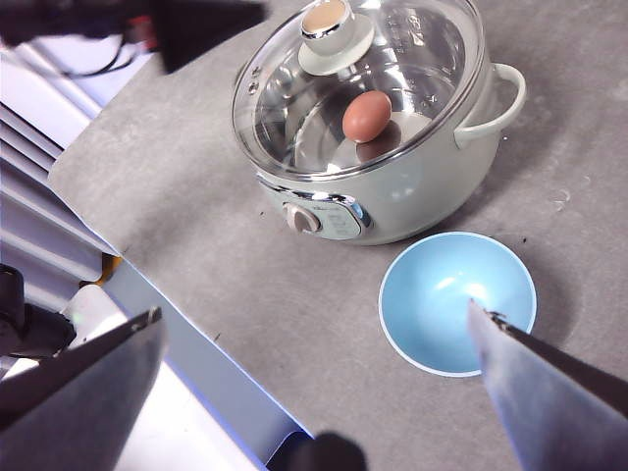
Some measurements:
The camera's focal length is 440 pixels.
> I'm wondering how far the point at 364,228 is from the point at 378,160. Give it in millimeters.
75 millimeters
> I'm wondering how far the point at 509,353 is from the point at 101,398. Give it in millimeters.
81 millimeters
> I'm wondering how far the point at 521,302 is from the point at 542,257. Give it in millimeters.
76 millimeters
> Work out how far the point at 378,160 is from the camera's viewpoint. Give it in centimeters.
34.0 centimeters
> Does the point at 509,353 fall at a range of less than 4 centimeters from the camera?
No
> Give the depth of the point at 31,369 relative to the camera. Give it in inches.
3.0 inches
